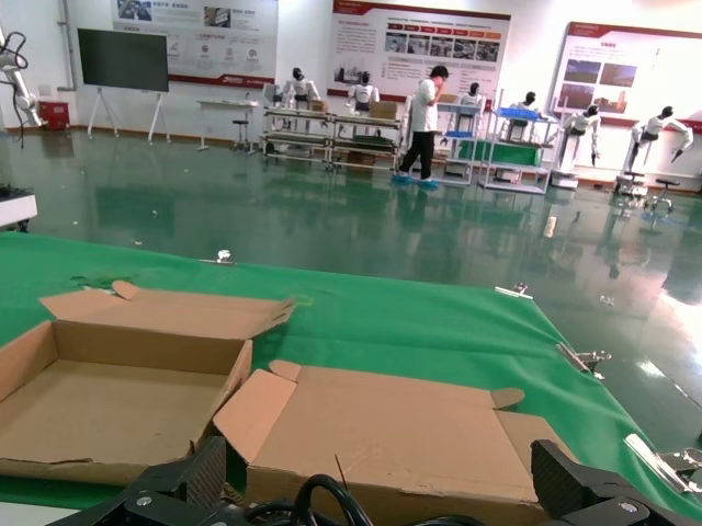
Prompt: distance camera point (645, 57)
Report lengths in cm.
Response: 585 cm from the camera.

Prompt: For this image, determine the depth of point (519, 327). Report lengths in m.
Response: Depth: 0.72 m.

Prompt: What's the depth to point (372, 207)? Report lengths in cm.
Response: Maybe 477 cm.

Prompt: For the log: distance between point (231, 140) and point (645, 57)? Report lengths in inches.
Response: They're about 239 in apart.

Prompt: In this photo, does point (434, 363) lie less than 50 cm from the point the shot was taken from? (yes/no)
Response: No.

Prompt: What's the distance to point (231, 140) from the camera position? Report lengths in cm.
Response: Around 676 cm.

